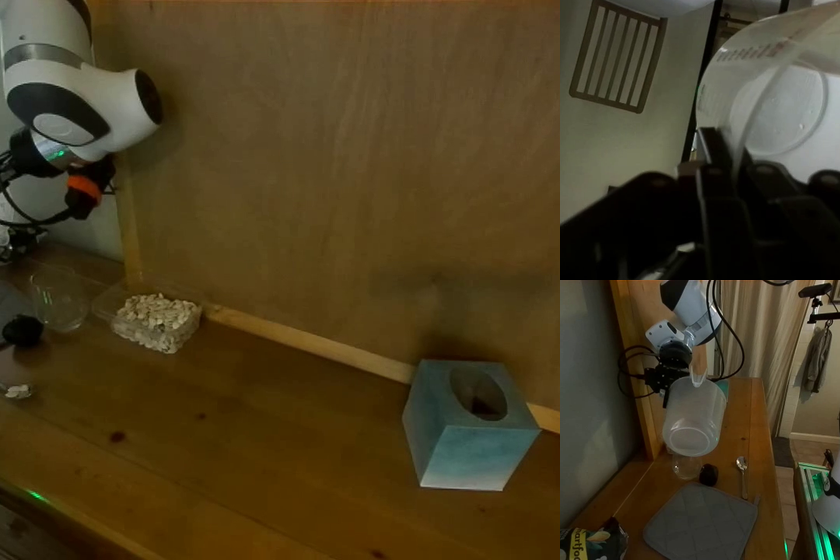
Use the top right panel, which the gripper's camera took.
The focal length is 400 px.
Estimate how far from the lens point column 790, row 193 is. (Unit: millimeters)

127 mm

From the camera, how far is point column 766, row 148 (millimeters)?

217 mm

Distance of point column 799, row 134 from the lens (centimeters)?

22.1 cm

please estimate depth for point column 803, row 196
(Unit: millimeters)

117 mm

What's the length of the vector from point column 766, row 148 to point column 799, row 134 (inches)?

0.8 in

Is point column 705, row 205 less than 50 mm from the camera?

No

